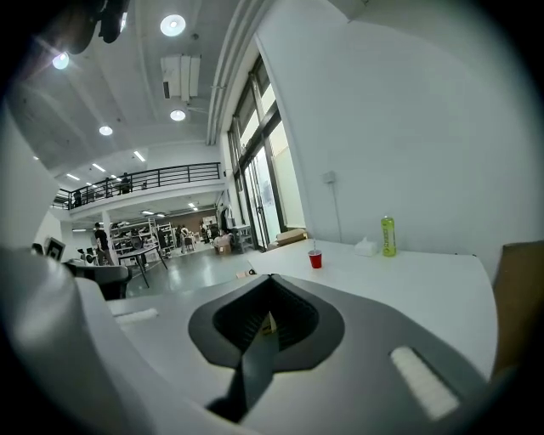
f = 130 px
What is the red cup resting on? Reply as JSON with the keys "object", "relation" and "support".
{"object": "red cup", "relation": "on", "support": "white table"}
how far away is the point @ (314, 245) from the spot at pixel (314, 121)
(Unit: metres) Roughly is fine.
1.1 m
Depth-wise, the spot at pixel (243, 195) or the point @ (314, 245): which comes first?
the point @ (314, 245)
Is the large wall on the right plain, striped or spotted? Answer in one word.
Plain
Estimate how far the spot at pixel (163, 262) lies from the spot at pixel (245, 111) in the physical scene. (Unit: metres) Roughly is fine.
5.1 m
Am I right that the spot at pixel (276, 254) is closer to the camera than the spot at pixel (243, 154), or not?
yep
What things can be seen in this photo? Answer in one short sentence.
There is a white table with a red cup, a green bottle and a crumpled white item, with tall windows, ceiling lights and a railed balcony behind.
